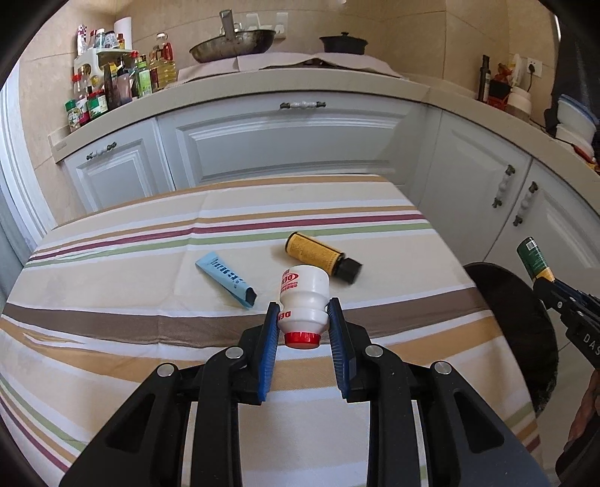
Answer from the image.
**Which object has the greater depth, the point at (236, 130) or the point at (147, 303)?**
Between the point at (236, 130) and the point at (147, 303), the more distant from the lens is the point at (236, 130).

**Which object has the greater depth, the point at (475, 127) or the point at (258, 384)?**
Between the point at (475, 127) and the point at (258, 384), the more distant from the lens is the point at (475, 127).

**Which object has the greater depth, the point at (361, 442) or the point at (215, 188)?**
Between the point at (361, 442) and the point at (215, 188), the more distant from the lens is the point at (215, 188).

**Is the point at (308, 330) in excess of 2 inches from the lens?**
Yes

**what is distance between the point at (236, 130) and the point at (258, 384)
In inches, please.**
The 3D distance between the point at (236, 130) and the point at (258, 384) comes to 24.1 inches.

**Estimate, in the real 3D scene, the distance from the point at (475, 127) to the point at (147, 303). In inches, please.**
Measured in 3D, the distance from the point at (475, 127) to the point at (147, 303) is 29.4 inches.

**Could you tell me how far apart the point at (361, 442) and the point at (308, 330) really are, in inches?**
The straight-line distance between the point at (361, 442) and the point at (308, 330) is 3.6 inches.

